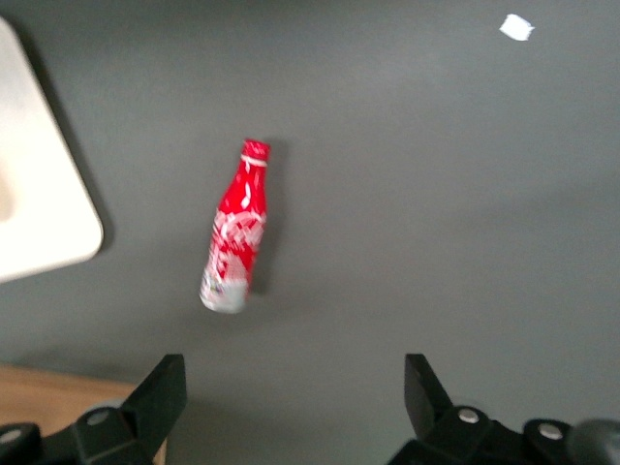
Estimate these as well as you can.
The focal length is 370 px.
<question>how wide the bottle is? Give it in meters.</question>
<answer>The bottle: about 0.052 m.</answer>
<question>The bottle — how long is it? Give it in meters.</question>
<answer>About 0.188 m, I think.</answer>
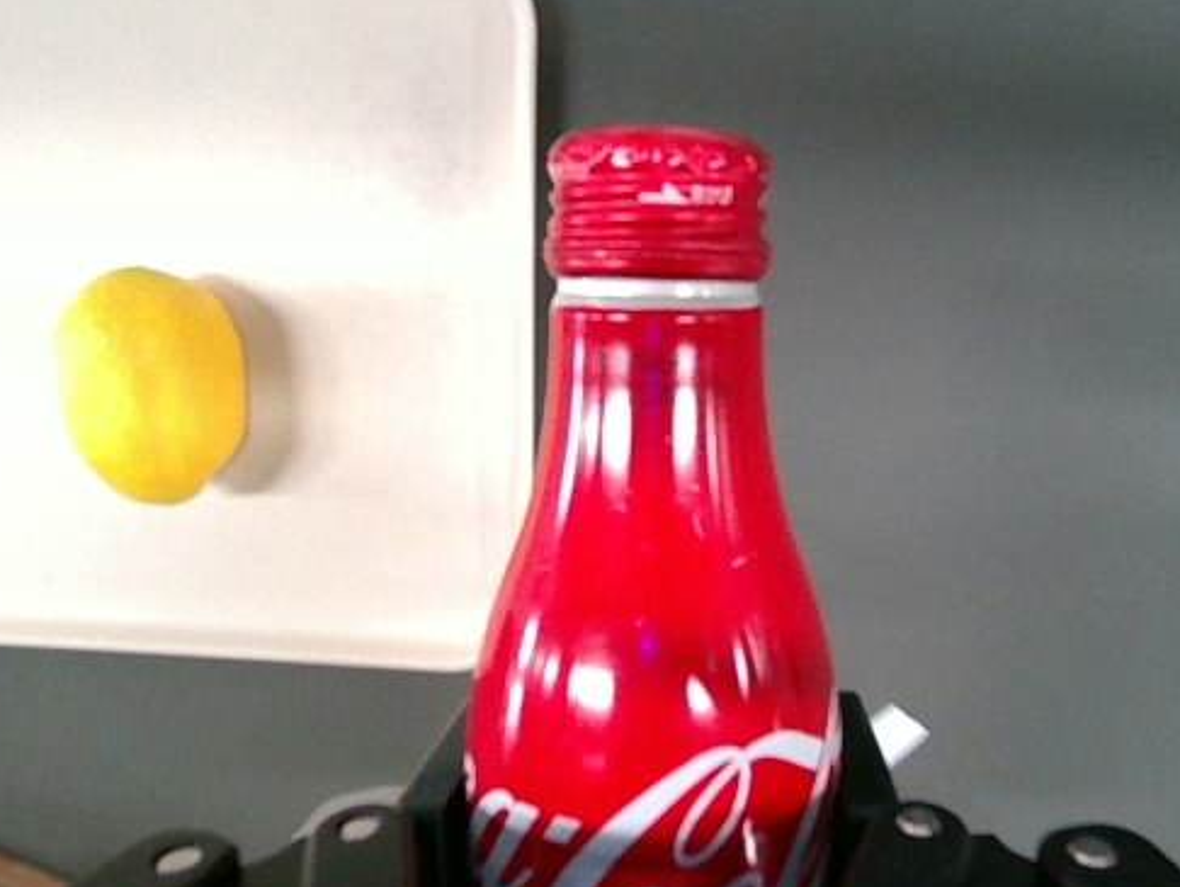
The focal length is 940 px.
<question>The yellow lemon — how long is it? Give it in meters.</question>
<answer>About 0.078 m, I think.</answer>
